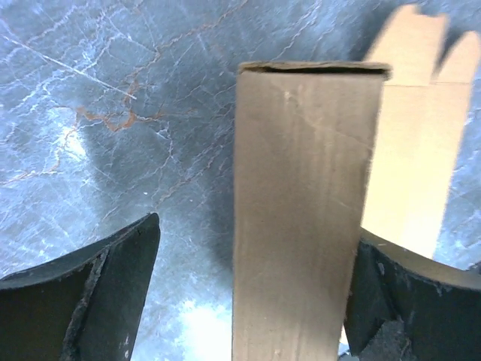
The separation between the fingertips and the plain brown cardboard box at column 306, row 116 measures 7.3 cm.
